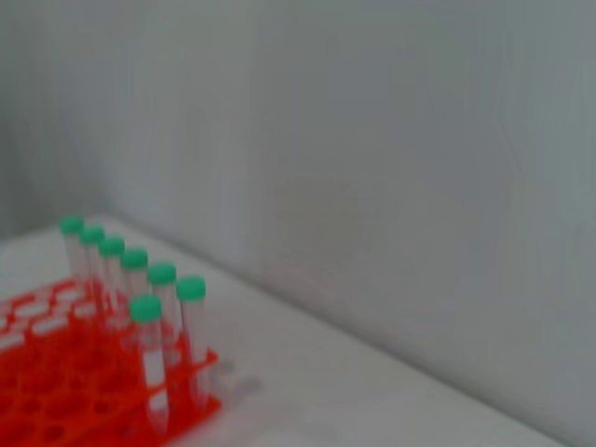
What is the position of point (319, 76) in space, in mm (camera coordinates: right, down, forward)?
(13, -129, 492)

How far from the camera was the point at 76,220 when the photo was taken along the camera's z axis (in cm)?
52.3

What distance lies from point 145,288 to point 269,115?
20.5 cm

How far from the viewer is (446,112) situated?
0.422m

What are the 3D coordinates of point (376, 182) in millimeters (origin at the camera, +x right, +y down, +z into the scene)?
(62, -37, 482)

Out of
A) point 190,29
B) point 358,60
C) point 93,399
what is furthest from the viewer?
point 190,29

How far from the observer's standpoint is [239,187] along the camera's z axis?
61.5 cm

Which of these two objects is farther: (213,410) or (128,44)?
(128,44)

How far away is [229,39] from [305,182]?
0.528 ft

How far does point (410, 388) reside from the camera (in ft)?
1.565

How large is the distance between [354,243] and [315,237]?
1.93 inches

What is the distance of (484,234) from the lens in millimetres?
430

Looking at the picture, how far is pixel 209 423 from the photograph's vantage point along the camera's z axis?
0.438 m

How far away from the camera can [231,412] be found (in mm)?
449

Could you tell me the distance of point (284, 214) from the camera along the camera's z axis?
22.74 inches

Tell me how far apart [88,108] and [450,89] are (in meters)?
0.550

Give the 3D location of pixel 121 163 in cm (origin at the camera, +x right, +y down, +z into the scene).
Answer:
(-24.9, -8.4, 77.3)

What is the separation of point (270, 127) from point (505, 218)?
24.4cm

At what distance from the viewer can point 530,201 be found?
15.72 inches

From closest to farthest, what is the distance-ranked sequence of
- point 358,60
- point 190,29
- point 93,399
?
point 93,399
point 358,60
point 190,29

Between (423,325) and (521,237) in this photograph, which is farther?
(423,325)

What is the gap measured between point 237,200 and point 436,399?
0.296 meters
